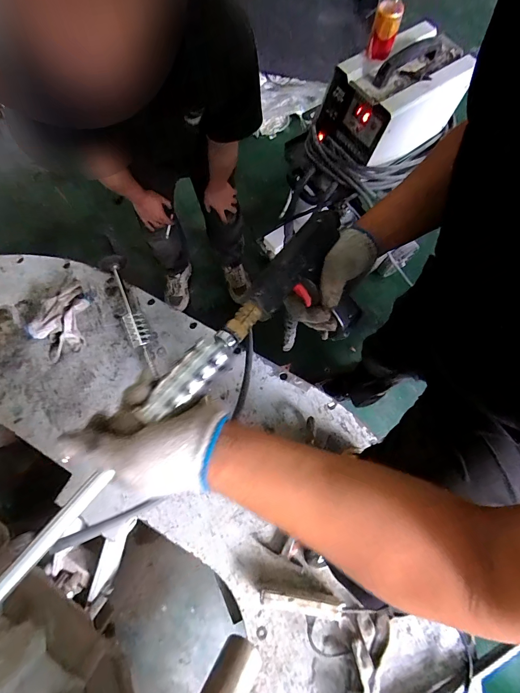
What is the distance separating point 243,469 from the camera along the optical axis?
0.965 ft

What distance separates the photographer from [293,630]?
759 mm

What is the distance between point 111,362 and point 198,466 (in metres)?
0.732

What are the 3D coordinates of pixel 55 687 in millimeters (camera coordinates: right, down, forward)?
(-240, 401, 405)

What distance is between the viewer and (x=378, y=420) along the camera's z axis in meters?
1.383

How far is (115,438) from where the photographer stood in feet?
0.975

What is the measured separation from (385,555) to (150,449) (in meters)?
0.203

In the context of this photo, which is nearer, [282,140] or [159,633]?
[159,633]

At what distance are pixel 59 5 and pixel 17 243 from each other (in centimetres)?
182.2

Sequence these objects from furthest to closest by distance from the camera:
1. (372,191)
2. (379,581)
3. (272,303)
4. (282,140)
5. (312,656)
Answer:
(282,140) > (372,191) > (312,656) > (272,303) > (379,581)

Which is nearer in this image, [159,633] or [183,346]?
[183,346]

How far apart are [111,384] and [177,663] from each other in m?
1.048

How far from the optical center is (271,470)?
0.294m

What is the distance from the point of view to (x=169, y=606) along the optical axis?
47.86 inches

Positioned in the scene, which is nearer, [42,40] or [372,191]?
[42,40]

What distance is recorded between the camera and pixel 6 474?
1314 mm

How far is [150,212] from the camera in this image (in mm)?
1042

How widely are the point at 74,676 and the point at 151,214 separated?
1034 mm

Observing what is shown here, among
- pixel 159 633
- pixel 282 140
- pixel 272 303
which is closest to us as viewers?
pixel 272 303

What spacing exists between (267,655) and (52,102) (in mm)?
1182

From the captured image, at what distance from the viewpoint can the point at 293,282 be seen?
0.409 meters

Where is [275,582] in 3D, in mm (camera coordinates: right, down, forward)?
(34, 536, 777)

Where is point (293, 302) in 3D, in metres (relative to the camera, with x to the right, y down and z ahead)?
(0.043, -0.058, 0.443)
